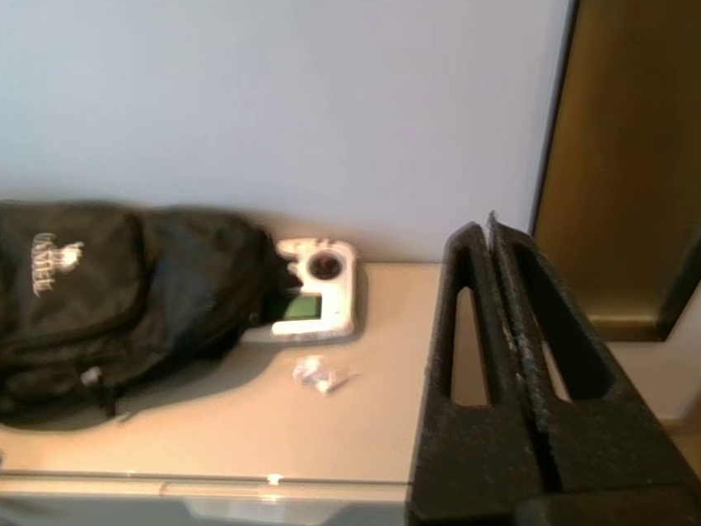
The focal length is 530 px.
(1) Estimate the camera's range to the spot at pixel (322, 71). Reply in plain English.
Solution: Relative to the camera, the spot at pixel (322, 71) sits at a depth of 65.1 centimeters.
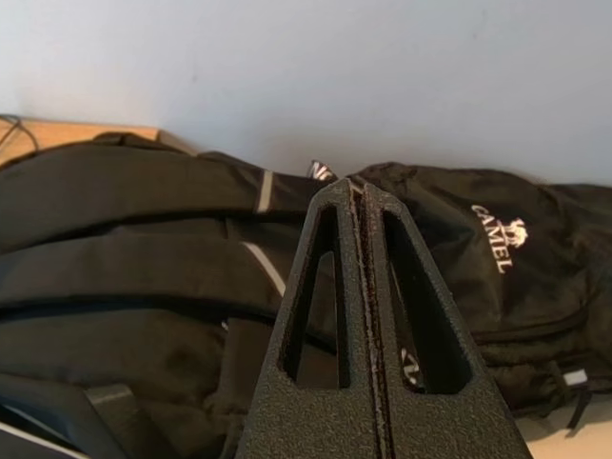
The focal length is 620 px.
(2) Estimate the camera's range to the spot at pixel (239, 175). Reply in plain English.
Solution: Relative to the camera, the spot at pixel (239, 175) sits at a depth of 63.6 centimeters.
